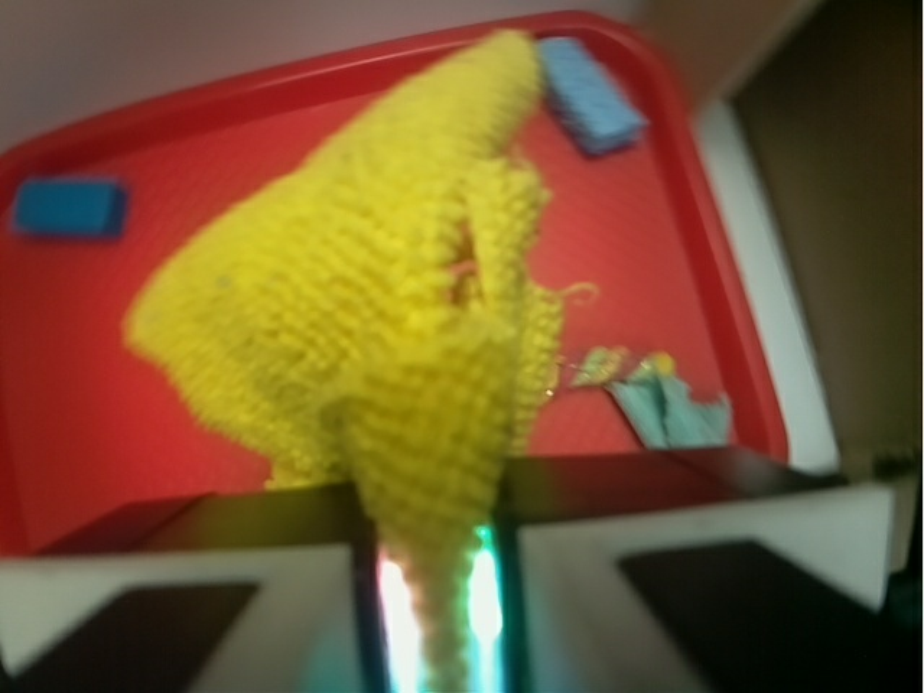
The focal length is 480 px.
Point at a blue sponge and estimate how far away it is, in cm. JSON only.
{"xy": [601, 121], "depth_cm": 26.1}
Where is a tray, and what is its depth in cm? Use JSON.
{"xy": [97, 433], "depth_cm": 25.4}
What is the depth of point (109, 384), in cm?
25.8
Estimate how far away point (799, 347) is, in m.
0.273
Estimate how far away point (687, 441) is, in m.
0.245
